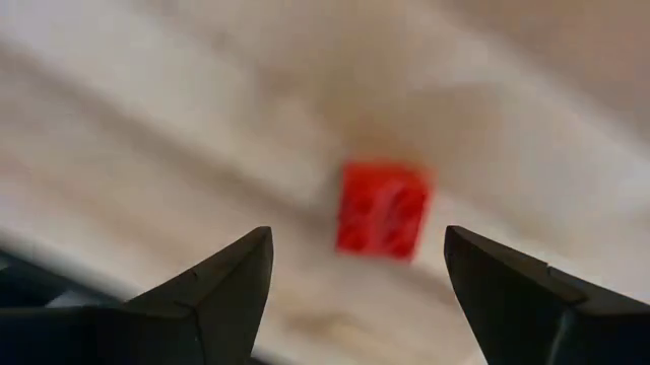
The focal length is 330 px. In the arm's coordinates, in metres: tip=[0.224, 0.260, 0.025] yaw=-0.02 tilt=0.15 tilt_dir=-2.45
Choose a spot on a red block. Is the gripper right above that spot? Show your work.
Red block: pixel (387, 189)
Going straight down, the gripper lands at: (364, 213)
Offset right in the picture ≈ 0.008 m
Offset up in the picture ≈ 0.010 m
Picture right, in the arm's axes = (cos(yaw), sin(yaw)) = (cos(-0.02), sin(-0.02)) = (1.000, -0.020)
Picture up, in the arm's axes = (-sin(yaw), cos(yaw)) = (0.020, 1.000)
Move = offset right * picture right + offset up * picture up = 0.008 * (1.000, -0.020) + 0.010 * (0.020, 1.000) = (0.008, 0.010) m
Target = tip + move = (0.224, 0.260) + (0.008, 0.010) = (0.232, 0.270) m
Distance to move = sqrt(0.008^2 + 0.010^2) = 0.013 m
Lined up (within 0.02 m)? 0.013 < 0.02, so yes
